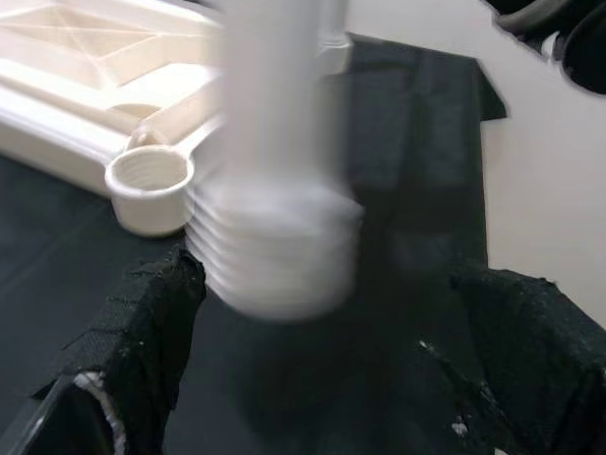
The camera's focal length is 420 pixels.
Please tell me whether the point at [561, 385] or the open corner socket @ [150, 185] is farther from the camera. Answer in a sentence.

My answer is the open corner socket @ [150, 185].

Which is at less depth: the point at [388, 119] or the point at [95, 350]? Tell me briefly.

The point at [95, 350].

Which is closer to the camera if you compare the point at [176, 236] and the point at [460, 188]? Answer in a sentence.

The point at [176, 236] sits closer.

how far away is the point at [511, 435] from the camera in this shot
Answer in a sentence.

I'd say 8.0 cm.

